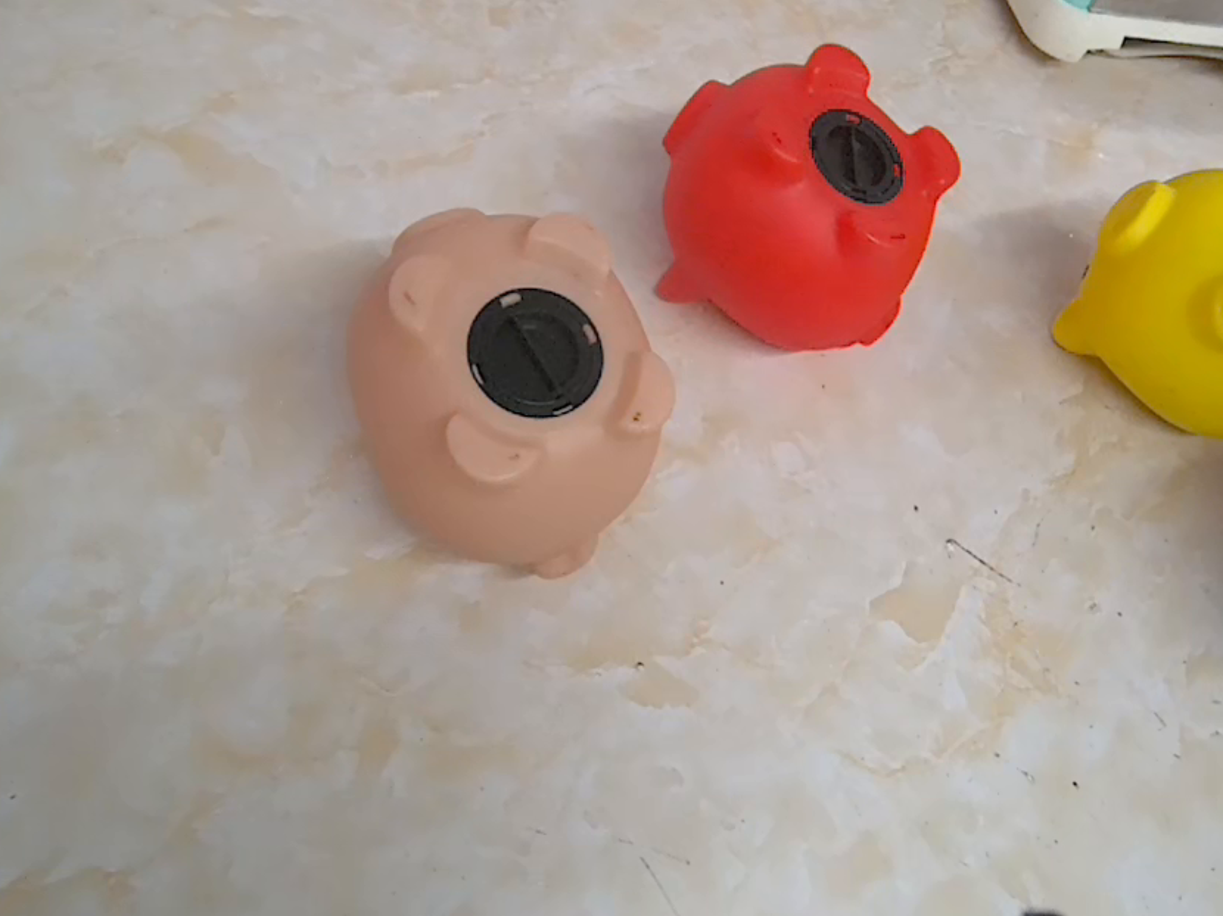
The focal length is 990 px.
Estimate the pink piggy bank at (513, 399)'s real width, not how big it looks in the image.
~10cm
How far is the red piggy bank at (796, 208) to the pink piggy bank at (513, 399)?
~14cm
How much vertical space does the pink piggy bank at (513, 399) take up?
~11cm
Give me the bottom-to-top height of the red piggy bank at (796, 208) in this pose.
~10cm
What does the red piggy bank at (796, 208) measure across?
~12cm
